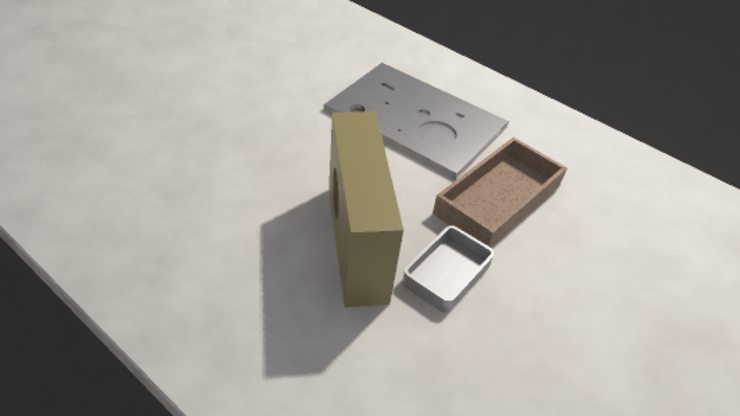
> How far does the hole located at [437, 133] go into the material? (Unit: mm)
3
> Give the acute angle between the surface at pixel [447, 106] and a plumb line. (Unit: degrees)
90
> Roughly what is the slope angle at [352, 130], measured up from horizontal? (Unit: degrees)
0
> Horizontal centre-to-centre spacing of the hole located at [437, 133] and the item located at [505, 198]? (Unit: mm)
114
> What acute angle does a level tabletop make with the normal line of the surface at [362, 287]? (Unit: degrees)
0
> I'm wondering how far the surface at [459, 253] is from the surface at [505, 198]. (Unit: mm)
99
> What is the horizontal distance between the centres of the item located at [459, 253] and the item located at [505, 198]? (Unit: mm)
124
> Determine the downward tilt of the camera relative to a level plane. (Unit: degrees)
46
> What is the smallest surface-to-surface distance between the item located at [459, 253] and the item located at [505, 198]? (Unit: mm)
10
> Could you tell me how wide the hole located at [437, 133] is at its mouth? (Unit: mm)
46
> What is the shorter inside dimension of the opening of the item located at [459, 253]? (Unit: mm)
48
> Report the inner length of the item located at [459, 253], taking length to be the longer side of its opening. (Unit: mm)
76
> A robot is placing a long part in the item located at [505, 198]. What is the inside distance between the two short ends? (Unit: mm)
130
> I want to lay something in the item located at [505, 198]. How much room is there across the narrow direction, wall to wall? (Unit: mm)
62
